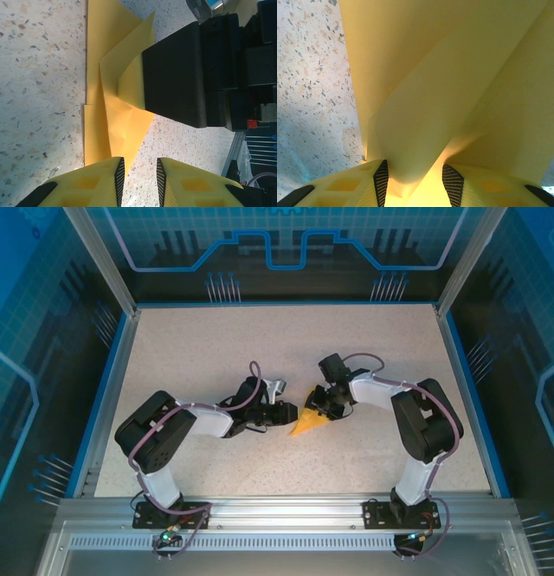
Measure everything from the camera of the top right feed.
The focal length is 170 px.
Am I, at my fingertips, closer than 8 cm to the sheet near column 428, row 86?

Yes.

